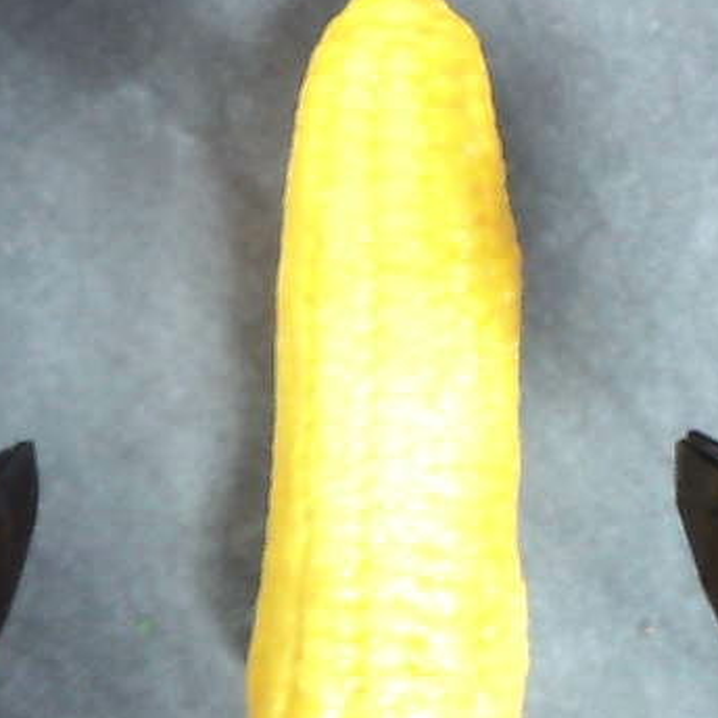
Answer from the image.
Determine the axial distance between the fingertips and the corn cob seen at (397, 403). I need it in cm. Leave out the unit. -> 1.6
